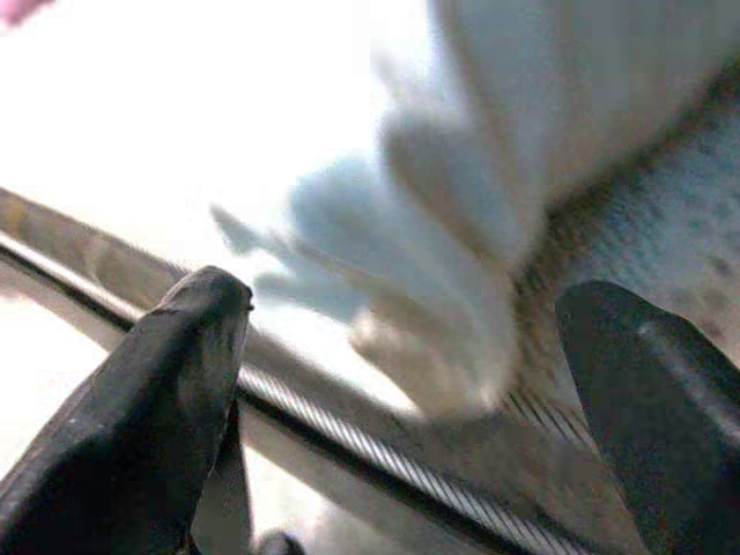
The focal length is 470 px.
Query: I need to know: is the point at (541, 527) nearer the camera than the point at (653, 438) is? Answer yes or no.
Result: No.
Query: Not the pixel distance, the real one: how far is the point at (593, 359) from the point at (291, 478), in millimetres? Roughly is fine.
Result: 666 mm.
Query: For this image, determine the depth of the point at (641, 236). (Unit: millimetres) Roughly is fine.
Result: 185 mm.
